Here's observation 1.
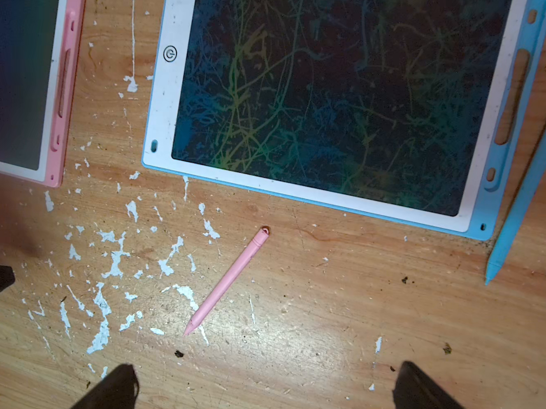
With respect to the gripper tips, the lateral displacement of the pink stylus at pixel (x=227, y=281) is 3.6 cm to the left.
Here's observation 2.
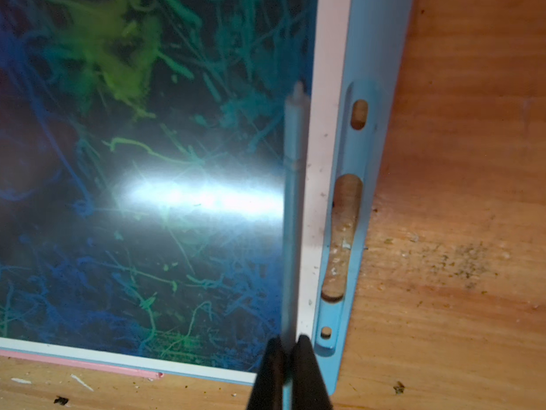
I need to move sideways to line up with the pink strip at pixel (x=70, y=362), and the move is 13.2 cm to the left.
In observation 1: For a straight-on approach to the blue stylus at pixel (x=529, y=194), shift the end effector 18.0 cm to the right and 1.9 cm up.
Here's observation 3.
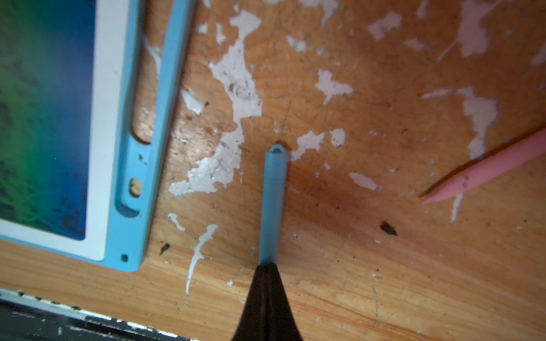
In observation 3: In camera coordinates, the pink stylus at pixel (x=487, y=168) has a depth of 7.8 cm.
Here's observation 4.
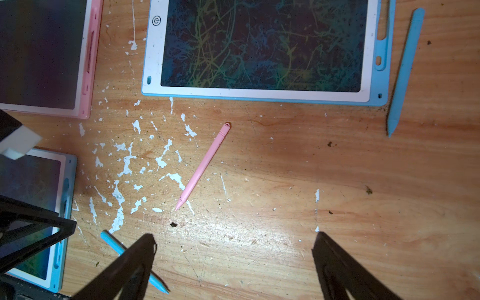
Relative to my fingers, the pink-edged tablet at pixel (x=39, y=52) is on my left.
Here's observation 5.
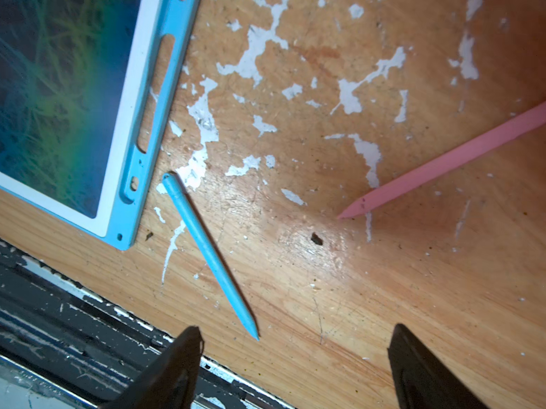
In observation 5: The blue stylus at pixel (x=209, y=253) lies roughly 7.9 cm from the fingertips.
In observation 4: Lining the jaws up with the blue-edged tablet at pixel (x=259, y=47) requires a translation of 2.6 cm to the right and 9.7 cm up.
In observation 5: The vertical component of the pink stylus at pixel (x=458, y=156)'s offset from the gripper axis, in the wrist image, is 5.5 cm up.
